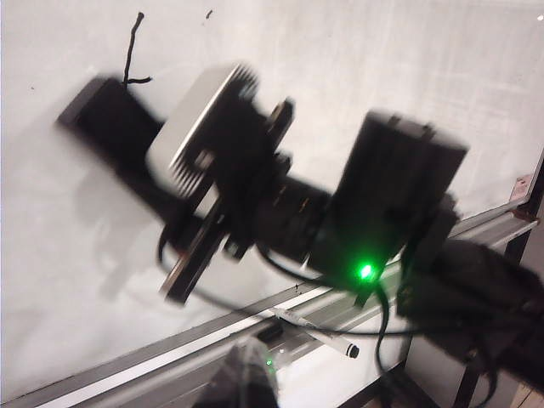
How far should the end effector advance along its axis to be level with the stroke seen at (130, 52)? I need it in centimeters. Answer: 25.0 centimeters.
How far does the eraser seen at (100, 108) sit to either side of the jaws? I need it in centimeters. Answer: Left 12.1 centimeters.
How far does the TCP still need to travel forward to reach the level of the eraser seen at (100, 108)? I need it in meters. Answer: 0.211 meters.
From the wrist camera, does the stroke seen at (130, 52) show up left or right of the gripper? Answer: Left.
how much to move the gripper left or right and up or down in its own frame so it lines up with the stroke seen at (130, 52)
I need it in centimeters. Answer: Left 10.7 centimeters, up 3.8 centimeters.
